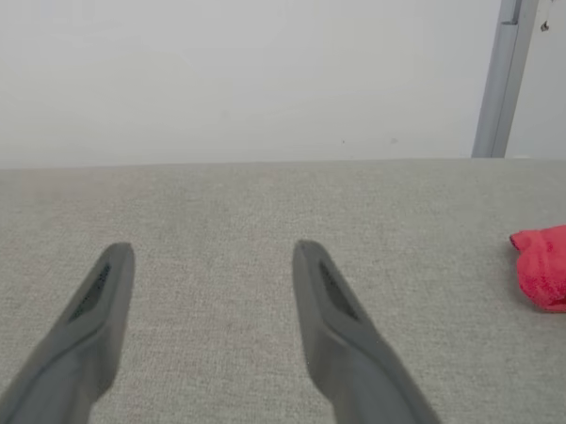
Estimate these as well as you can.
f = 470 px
[request] Find the real distance, not the image one, between pixel (493, 7) and pixel (162, 144). I need it in centimeters.
[reply] 45.0 centimetres
[request] depth from camera for pixel (162, 144)
I need it in centimeters.
[reply] 64.9 centimetres
[request] Pixel (359, 180) closer than pixel (485, 13)? Answer yes or no.
[reply] yes
[request] What distance separates pixel (504, 100) from the camera? I need it in centimeters.
[reply] 65.9 centimetres
[request] How far into the scene is pixel (338, 107), counting from the camera? I need it in centimeters.
[reply] 64.0 centimetres
[request] What is the Euclidean distance between pixel (504, 100) and pixel (338, 107)? I need it in centimeters.
[reply] 21.4 centimetres
[request] Please report the distance between the lens and pixel (160, 223). I need it in centimeters.
[reply] 36.5 centimetres
